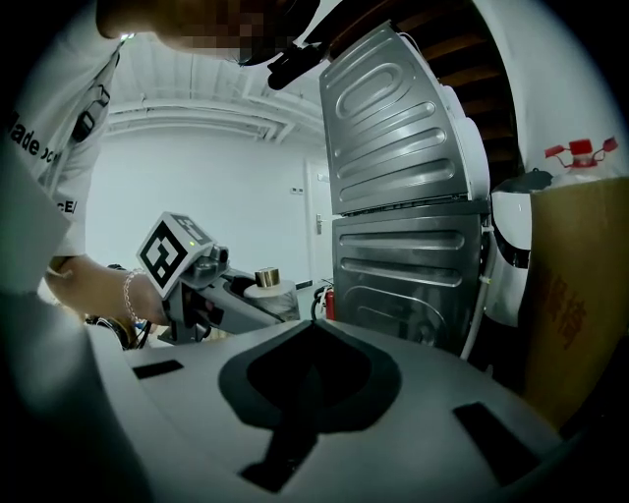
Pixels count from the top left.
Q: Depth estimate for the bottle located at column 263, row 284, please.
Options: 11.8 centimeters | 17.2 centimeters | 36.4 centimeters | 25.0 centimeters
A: 17.2 centimeters
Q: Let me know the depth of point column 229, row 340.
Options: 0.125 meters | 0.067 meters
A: 0.067 meters
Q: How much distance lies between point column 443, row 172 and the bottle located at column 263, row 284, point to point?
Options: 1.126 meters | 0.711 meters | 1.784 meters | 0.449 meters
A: 0.449 meters
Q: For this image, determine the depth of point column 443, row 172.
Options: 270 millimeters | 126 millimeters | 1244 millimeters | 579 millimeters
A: 270 millimeters
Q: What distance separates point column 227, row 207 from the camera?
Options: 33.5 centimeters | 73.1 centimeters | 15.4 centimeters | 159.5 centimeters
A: 159.5 centimeters
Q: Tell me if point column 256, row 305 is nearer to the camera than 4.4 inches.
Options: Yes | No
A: No
